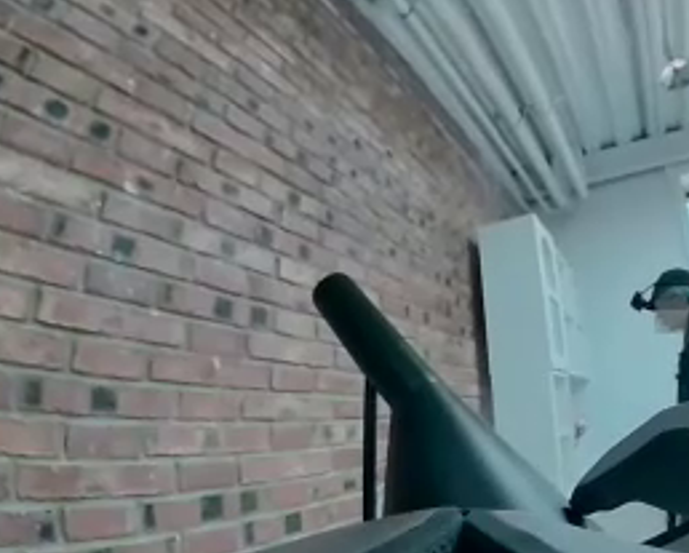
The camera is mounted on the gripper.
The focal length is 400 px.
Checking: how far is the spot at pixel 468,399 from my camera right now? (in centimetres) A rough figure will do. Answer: 142 centimeters.
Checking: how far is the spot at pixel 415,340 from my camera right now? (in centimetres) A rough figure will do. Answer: 124 centimeters.
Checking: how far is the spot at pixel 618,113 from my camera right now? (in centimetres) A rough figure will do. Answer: 216 centimeters.
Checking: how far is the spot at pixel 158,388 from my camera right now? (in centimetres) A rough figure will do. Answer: 64 centimeters.
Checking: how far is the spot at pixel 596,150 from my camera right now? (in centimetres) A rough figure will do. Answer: 253 centimeters.
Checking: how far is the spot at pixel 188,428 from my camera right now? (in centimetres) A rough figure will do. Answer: 65 centimeters.
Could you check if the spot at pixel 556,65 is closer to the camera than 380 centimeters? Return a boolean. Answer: True
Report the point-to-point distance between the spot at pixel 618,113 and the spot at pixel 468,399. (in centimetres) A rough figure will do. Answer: 217 centimeters.
